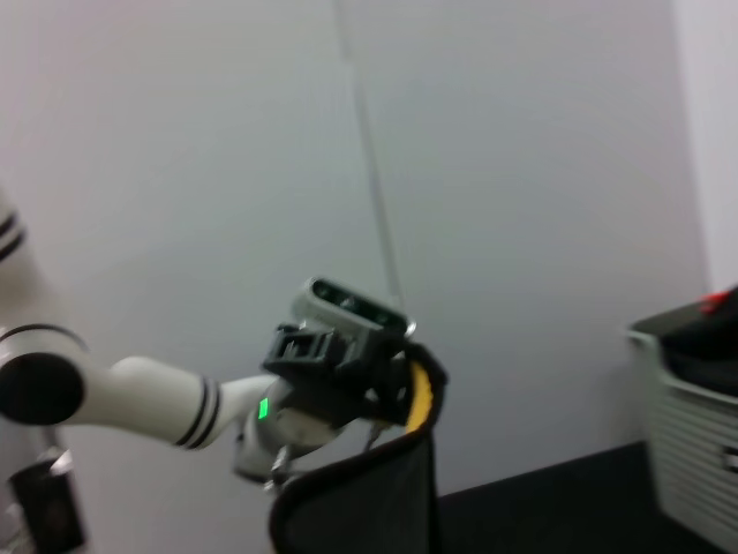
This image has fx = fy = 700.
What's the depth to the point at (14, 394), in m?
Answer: 0.454 metres
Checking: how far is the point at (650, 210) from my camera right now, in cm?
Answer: 84.4 centimetres
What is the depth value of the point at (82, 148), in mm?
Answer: 740 millimetres
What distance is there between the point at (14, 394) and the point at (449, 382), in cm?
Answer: 48.0 centimetres
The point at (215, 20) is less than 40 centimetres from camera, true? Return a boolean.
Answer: False
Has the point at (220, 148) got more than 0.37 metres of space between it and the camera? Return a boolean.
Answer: True
